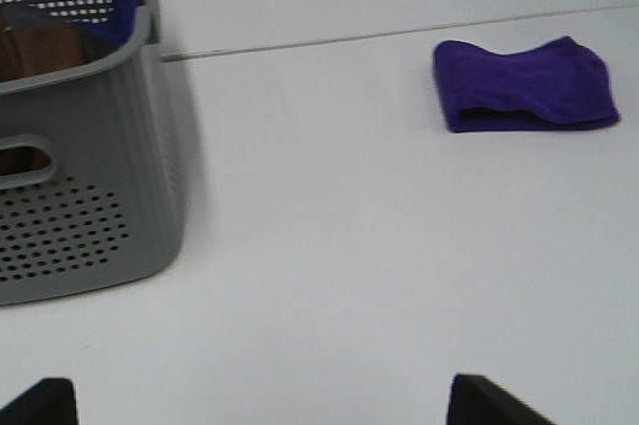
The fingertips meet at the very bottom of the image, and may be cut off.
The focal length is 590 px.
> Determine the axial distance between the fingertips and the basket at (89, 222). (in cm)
30.0 cm
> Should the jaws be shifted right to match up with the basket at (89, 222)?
no
